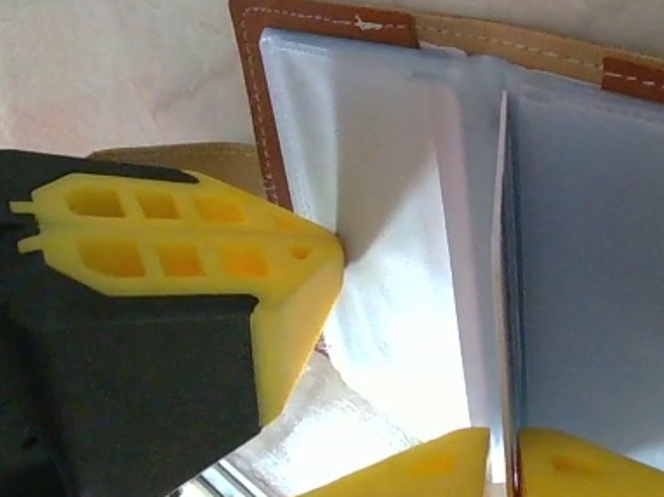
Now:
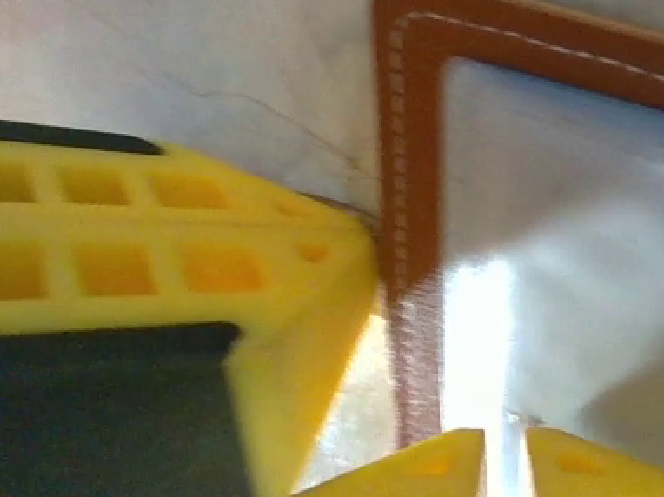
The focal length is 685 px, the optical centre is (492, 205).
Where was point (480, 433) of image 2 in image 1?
on the gripper
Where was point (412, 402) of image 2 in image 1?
hidden
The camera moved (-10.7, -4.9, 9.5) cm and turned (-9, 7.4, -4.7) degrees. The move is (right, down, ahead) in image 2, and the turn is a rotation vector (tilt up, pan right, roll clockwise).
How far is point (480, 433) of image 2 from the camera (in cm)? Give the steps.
Match in image 1: it moves with the camera, so can't triangulate
Depth ≈ 8.6 cm
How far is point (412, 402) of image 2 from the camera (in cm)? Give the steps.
Match in image 1: hidden, so can't triangulate
Depth ≈ 12.4 cm
